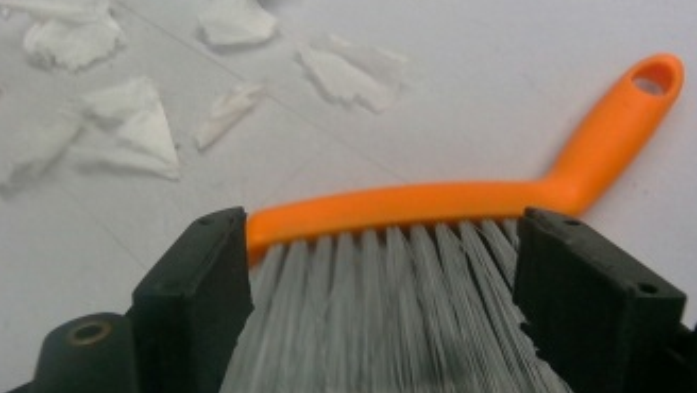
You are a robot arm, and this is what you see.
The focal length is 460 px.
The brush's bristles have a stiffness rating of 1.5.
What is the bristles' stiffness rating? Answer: The bristles' stiffness rating is 1.5.
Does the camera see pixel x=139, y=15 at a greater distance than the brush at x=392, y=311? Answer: yes
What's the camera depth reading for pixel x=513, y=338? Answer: around 4.9 in
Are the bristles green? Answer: No, the bristles are grey.
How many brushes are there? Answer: One brush
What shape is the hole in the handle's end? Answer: Oval
